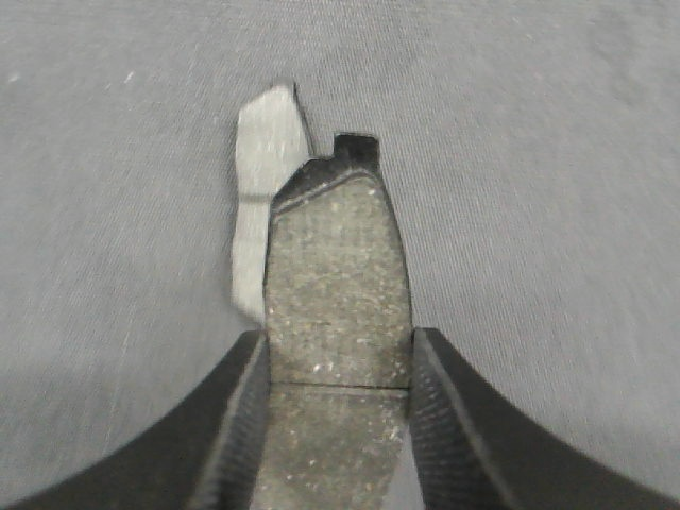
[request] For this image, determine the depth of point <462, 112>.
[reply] 246 millimetres
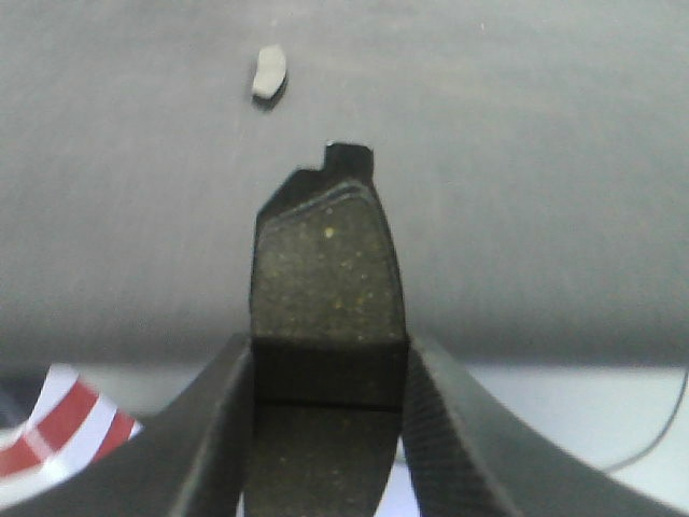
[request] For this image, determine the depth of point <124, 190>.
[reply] 480 millimetres
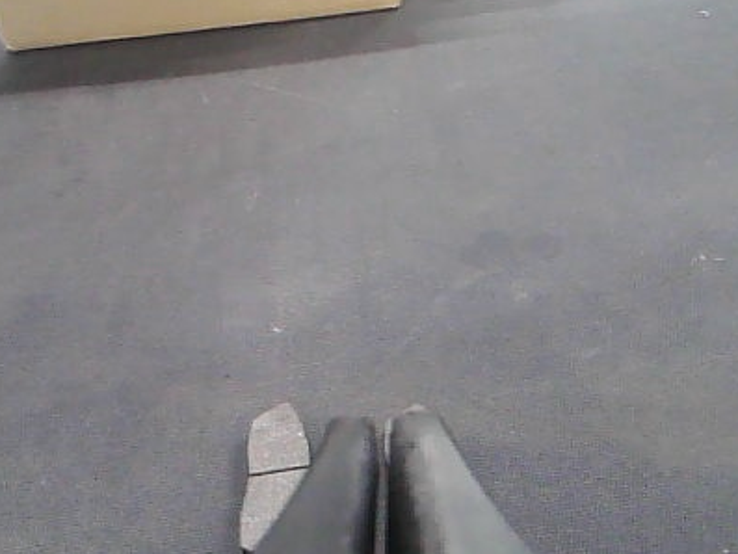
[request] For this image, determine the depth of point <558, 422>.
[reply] 495 millimetres
